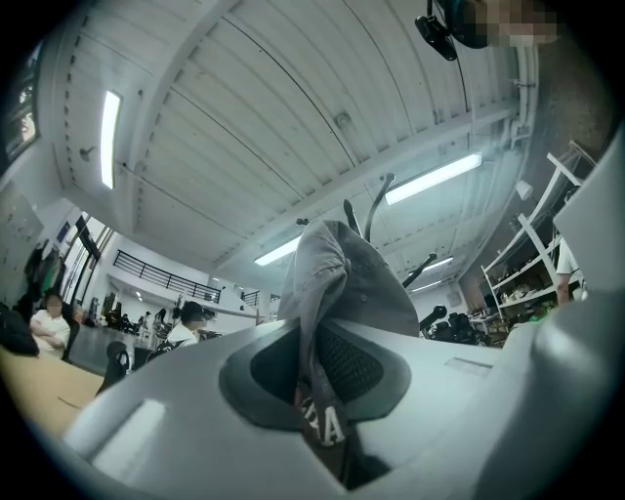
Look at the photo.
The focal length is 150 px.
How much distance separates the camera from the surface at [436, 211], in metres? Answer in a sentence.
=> The z-distance from the camera to the surface at [436, 211] is 2.031 m.
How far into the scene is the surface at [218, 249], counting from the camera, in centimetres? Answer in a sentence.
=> Looking through the camera, the surface at [218, 249] is about 257.5 cm away.
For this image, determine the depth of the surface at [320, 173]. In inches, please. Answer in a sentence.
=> From the viewpoint of this photo, the surface at [320, 173] is 59.6 in away.
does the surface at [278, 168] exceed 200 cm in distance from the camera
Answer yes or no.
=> No.
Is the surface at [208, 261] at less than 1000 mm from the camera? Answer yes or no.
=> No.
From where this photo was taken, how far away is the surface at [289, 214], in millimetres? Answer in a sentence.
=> The surface at [289, 214] lies at roughly 1851 mm from the camera.
